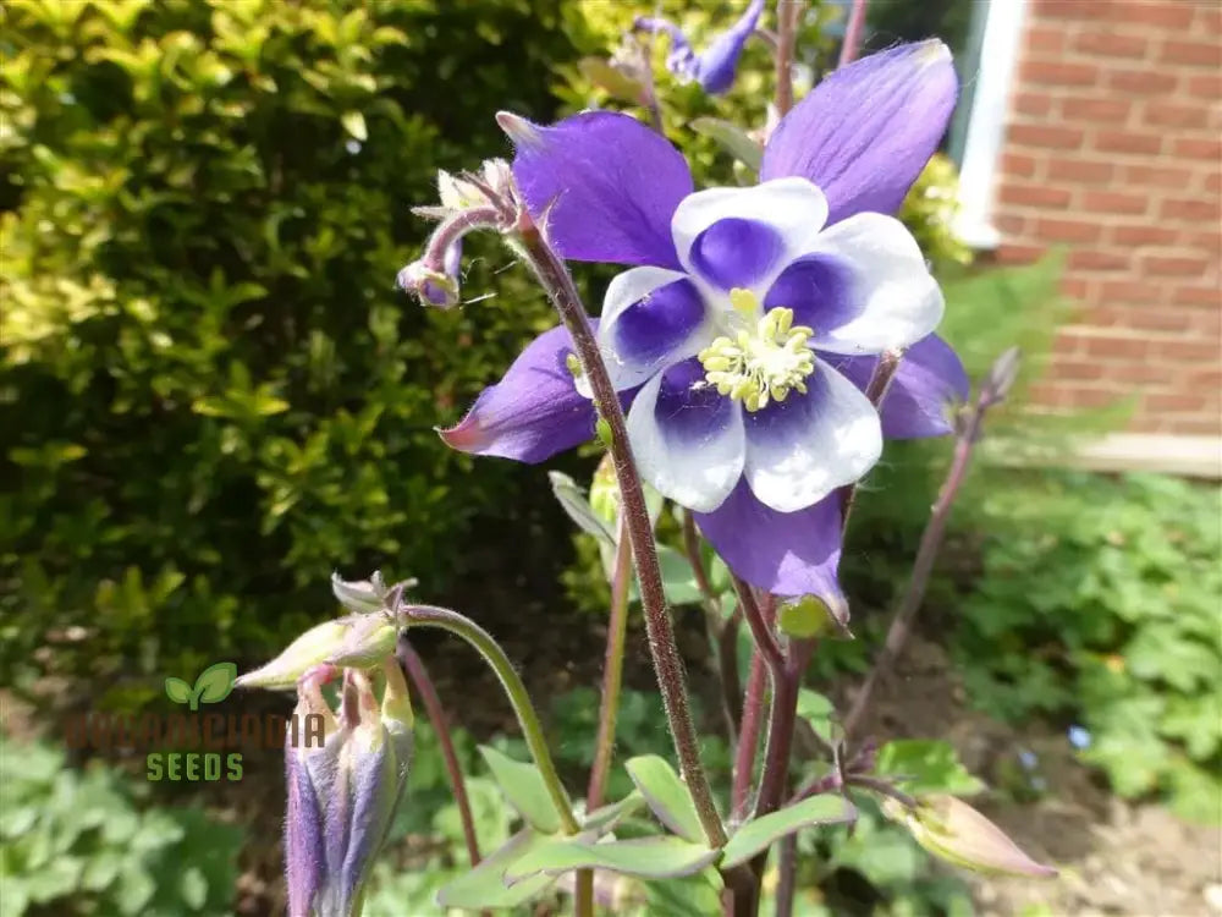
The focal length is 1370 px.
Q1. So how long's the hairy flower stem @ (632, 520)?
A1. 81 mm

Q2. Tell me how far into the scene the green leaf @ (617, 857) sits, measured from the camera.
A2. 185 mm

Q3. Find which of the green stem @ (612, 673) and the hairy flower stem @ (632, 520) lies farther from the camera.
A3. the green stem

